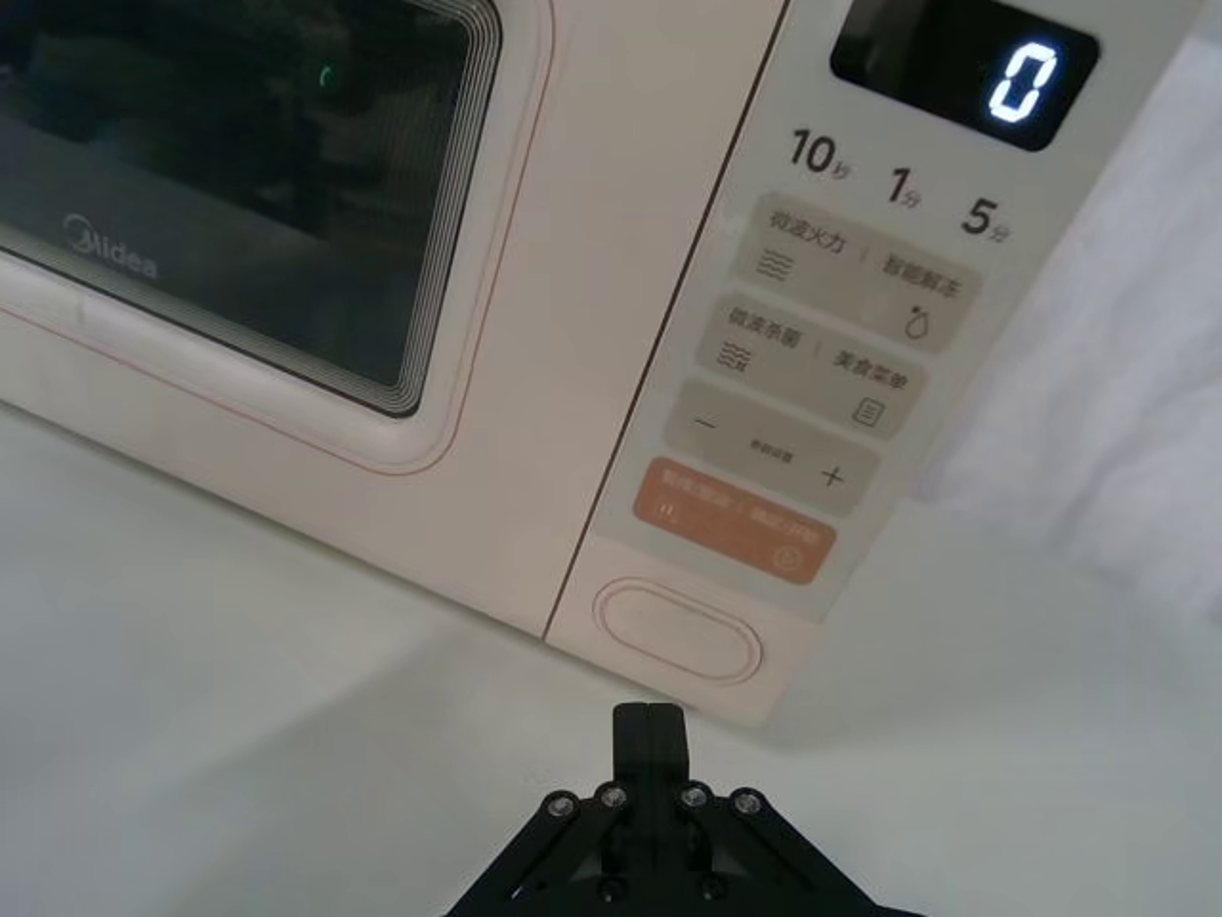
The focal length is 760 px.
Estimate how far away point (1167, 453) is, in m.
0.538
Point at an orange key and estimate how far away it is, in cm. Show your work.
Location: (736, 524)
Edge pixels: (641, 483), (821, 559)
Apparent span = sqrt((821 - 641)^2 + (559 - 483)^2) = 195 px
Real span: about 5.9 cm
Distance from the camera = focal length * real span / apparent span = 760 * 5.9 / 195 = 23.0 cm
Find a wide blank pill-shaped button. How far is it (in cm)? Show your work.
Location: (678, 629)
Edge pixels: (598, 596), (757, 667)
Apparent span = sqrt((757 - 598)^2 + (667 - 596)^2) = 174 px
Real span: about 5.8 cm
Distance from the camera = focal length * real span / apparent span = 760 * 5.8 / 174 = 25.3 cm
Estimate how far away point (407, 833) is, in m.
0.208
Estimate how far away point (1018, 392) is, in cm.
54.6
